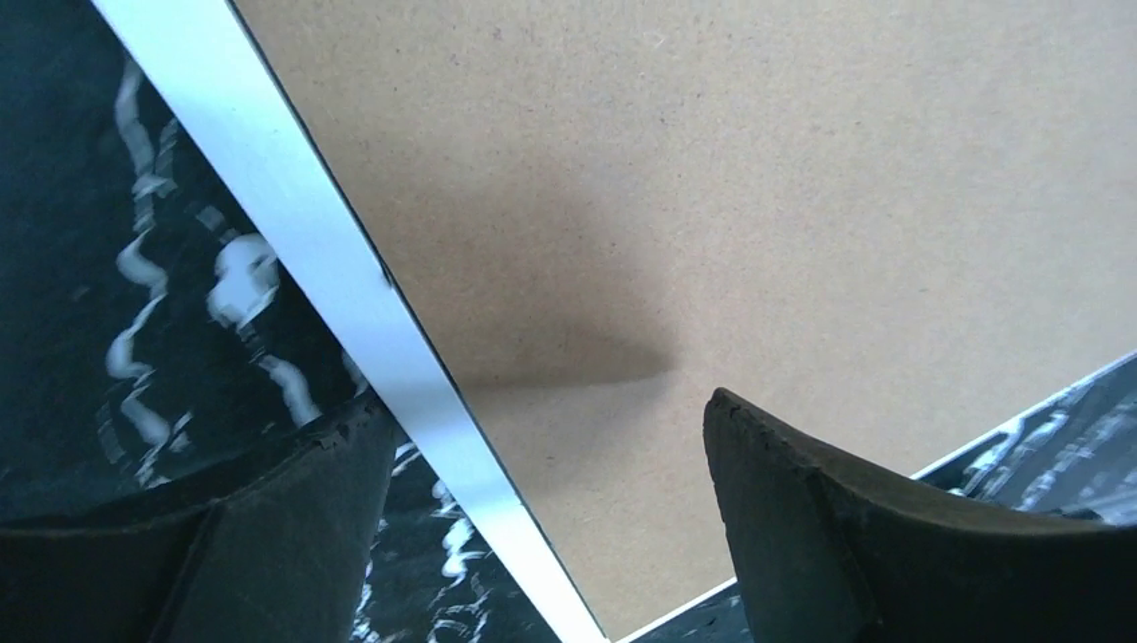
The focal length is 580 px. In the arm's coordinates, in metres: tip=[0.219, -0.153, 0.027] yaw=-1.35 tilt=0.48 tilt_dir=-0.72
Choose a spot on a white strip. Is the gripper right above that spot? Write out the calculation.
White strip: at (183, 36)
Spot straight below the gripper: (537, 376)
Error right in the image ~ -0.058 m
Error up in the image ~ 0.085 m
Image right, in the arm's axes = (cos(yaw), sin(yaw)) = (cos(-1.35), sin(-1.35)) = (0.219, -0.976)
Image up, in the arm's axes = (-sin(yaw), cos(yaw)) = (0.976, 0.219)
Move = error right * image right + error up * image up = -0.058 * (0.219, -0.976) + 0.085 * (0.976, 0.219) = (0.070, 0.075) m
Goal = tip + move = (0.219, -0.153) + (0.070, 0.075) = (0.289, -0.078) m
Distance to move = sqrt(0.070**2 + 0.075**2) = 0.103 m
Lined up (within 0.02 m)? 0.103 >= 0.02, so no
